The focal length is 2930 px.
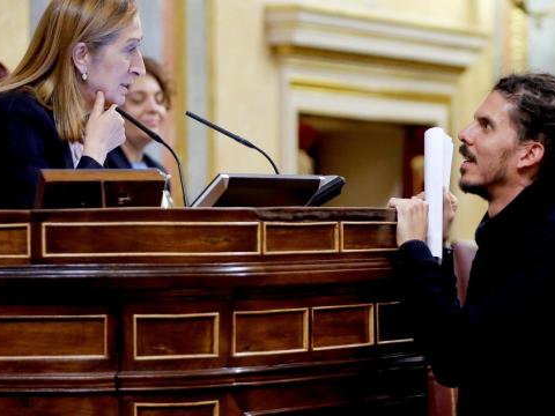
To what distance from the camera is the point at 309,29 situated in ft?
47.4

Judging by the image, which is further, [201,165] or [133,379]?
[201,165]

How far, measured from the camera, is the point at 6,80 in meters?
6.15

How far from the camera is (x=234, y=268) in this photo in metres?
4.97

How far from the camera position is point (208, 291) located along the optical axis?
4953 mm

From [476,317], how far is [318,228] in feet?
1.33

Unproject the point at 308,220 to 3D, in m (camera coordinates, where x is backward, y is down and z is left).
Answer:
(-5.21, 0.02, -0.05)

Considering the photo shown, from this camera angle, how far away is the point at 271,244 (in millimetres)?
5098

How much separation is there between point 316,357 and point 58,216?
642 mm

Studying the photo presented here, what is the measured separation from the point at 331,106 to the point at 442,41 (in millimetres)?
1087

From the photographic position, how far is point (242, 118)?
13907 mm

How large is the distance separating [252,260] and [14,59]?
18.4 feet

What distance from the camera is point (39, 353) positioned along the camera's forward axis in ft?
16.2

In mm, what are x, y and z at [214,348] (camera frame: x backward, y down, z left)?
(-4989, 239, 107)

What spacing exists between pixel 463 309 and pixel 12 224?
40.1 inches

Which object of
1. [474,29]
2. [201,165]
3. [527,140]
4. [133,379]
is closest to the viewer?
[133,379]

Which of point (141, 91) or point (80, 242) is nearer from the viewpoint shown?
point (80, 242)

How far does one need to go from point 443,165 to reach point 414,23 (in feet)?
31.7

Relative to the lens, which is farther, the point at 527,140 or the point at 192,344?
the point at 527,140

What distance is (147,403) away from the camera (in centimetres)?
491

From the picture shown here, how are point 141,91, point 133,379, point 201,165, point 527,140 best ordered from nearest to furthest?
point 133,379
point 527,140
point 141,91
point 201,165

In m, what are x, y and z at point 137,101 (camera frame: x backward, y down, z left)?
(-9.99, -0.36, 0.48)

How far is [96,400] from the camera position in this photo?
193 inches
